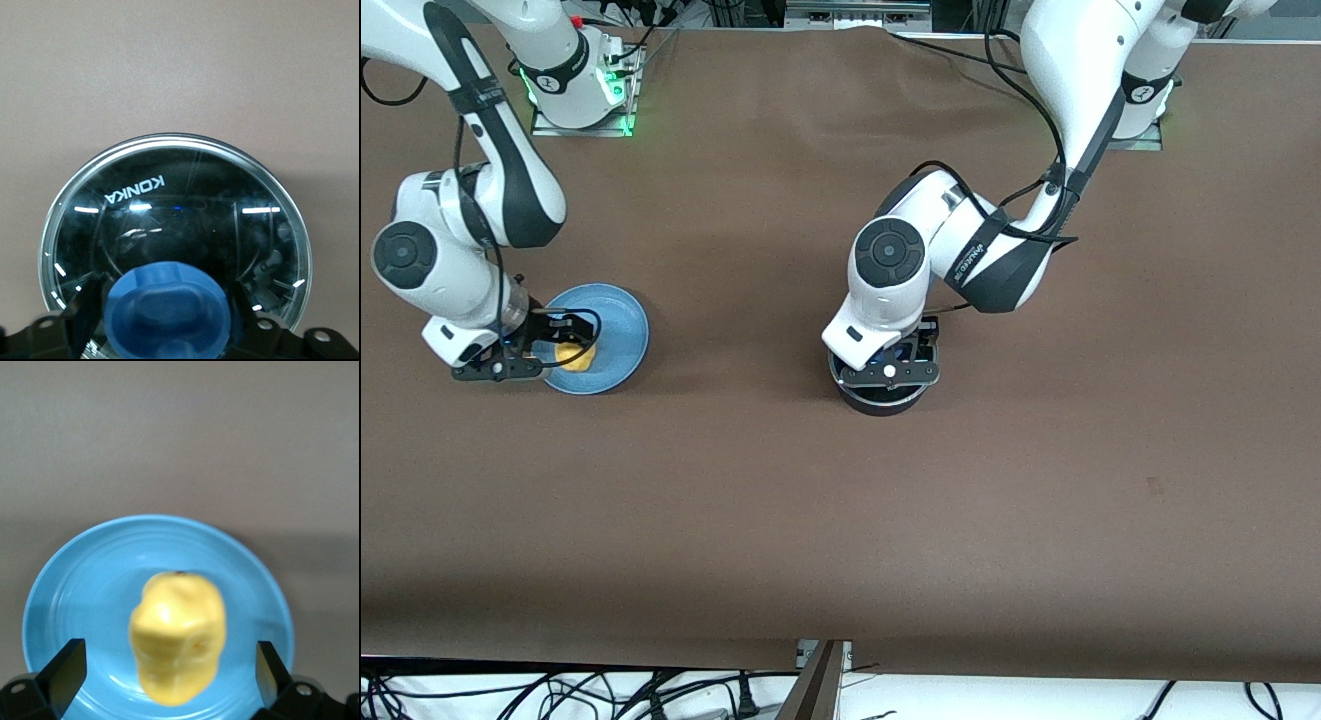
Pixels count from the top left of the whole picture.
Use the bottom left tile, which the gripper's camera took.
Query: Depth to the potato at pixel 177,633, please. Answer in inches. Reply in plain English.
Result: The potato at pixel 177,633 is at a depth of 6.9 inches.
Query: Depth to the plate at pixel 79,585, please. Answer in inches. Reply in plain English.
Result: The plate at pixel 79,585 is at a depth of 8.6 inches.
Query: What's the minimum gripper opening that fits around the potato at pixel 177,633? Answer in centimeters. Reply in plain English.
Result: The width across the potato at pixel 177,633 works out to 6.2 centimeters.
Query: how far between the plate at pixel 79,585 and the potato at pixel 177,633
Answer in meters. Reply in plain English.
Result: Measured in 3D, the distance from the plate at pixel 79,585 to the potato at pixel 177,633 is 0.092 meters.
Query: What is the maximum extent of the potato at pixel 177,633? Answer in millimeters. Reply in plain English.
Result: The true length of the potato at pixel 177,633, not its pixel size, is 88 millimeters.
